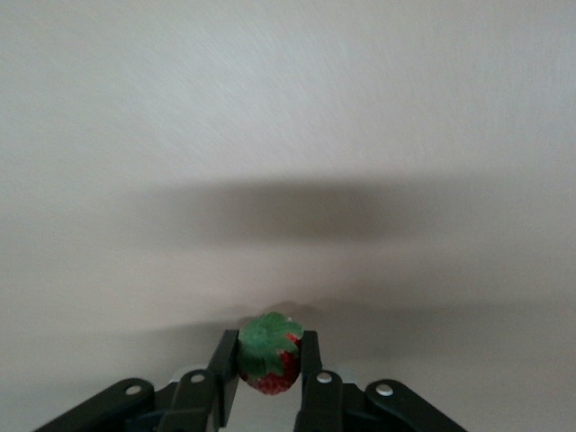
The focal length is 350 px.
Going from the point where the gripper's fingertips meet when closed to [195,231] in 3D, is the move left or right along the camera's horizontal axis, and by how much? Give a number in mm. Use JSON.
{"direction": "left", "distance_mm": 33}

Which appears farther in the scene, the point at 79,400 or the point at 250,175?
the point at 79,400

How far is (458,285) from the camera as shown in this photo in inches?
6.50

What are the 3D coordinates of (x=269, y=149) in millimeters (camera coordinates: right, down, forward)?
(-9, -31, 154)

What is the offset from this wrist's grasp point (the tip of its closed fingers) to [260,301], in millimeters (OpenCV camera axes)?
(-4, -23, 3)

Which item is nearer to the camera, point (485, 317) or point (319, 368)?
point (319, 368)

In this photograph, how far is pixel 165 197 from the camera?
0.517 ft

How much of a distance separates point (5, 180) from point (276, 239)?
0.412 ft

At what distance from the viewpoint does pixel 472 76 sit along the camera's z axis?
5.80 inches

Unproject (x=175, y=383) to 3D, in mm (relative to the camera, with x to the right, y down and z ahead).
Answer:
(-41, 59, 125)

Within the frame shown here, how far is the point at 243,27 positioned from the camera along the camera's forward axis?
0.144m

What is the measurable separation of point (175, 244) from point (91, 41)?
9.3cm

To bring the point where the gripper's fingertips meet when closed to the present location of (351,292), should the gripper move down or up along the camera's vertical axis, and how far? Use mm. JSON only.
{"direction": "up", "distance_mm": 28}

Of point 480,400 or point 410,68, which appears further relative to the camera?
point 480,400

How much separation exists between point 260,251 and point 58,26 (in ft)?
0.419

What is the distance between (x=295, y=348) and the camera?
0.141 m

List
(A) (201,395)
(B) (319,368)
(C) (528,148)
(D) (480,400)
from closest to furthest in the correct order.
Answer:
(A) (201,395), (B) (319,368), (C) (528,148), (D) (480,400)

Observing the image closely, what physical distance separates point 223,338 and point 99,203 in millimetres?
83

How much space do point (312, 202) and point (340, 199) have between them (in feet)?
0.041

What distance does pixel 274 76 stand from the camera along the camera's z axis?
0.484ft

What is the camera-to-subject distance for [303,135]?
15.2cm

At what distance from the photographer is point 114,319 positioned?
169 mm

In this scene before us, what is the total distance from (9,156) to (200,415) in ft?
0.474

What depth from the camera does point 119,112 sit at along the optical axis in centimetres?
15.1

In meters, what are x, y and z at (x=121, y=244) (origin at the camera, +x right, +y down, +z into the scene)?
(-0.079, 0.011, 0.162)

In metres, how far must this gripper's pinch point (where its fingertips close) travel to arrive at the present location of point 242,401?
0.036

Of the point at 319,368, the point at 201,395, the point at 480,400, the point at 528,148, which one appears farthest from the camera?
the point at 480,400
